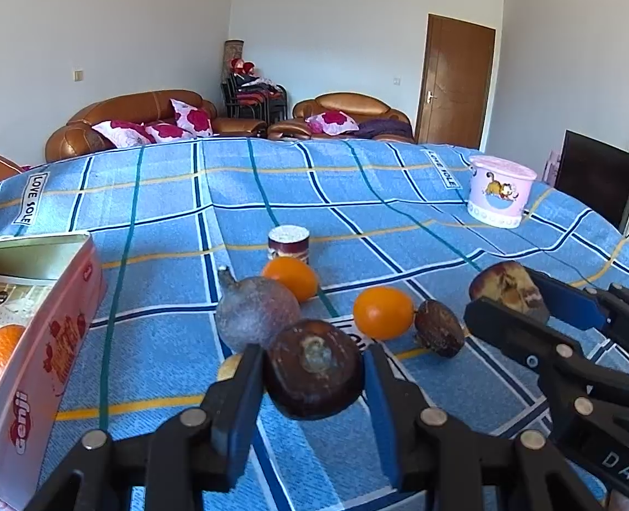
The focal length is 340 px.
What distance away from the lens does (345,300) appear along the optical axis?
9.72 inches

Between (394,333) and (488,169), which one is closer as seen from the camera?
(394,333)

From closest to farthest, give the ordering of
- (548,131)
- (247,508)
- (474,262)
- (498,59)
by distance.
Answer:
(247,508) → (474,262) → (548,131) → (498,59)

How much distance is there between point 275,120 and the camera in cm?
384.5

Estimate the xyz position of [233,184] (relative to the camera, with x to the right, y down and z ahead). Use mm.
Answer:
(-97, -85, 390)

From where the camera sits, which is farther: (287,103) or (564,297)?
(287,103)

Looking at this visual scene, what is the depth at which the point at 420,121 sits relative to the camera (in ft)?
12.97

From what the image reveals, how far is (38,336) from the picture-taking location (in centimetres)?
12.8

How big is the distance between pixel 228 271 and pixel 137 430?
0.320 ft

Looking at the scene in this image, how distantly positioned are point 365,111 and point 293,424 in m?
3.88

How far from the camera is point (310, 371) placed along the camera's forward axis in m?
0.11

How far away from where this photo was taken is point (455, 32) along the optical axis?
10.863 feet

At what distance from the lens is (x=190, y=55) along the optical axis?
3.18 meters

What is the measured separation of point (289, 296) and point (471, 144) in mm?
4561

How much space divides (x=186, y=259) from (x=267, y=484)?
8.09 inches

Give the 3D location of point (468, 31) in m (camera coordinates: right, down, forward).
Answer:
(1.946, -2.881, 3.259)

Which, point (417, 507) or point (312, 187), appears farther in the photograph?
point (312, 187)

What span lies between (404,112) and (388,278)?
4.21 m

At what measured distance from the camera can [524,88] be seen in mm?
2829

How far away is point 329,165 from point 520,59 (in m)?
3.90

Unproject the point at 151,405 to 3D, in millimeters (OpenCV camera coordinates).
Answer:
(-85, 77, 148)

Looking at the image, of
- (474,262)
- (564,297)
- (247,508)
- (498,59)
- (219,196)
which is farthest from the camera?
(498,59)

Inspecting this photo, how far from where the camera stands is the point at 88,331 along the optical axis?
0.623 ft
